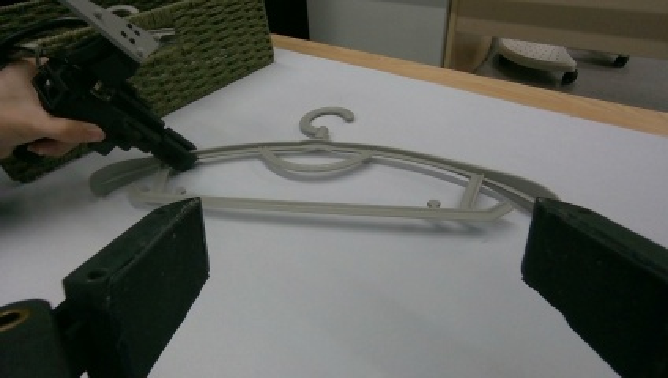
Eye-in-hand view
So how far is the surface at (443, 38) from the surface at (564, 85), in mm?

650 millimetres.

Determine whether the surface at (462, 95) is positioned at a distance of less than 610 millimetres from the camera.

Yes.

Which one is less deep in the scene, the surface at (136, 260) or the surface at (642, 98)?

The surface at (136, 260).

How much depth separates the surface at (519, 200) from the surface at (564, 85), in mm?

1282 millimetres.

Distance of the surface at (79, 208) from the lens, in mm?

330 millimetres.

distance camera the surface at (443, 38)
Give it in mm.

1408 millimetres.

